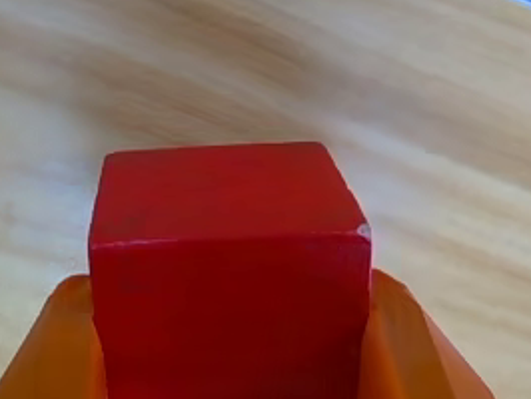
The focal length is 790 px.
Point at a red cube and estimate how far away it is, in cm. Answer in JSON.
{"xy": [228, 250], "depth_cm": 10.8}
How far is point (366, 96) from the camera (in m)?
0.167
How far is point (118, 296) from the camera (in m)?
0.112
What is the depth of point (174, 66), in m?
0.164
